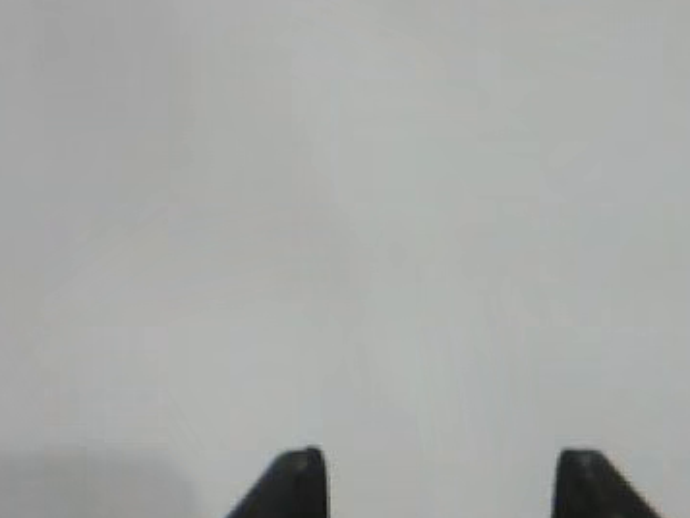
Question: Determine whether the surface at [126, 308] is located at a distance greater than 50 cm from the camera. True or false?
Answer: False

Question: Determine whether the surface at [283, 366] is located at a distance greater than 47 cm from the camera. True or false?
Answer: False

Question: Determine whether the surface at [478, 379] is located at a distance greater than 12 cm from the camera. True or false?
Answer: True

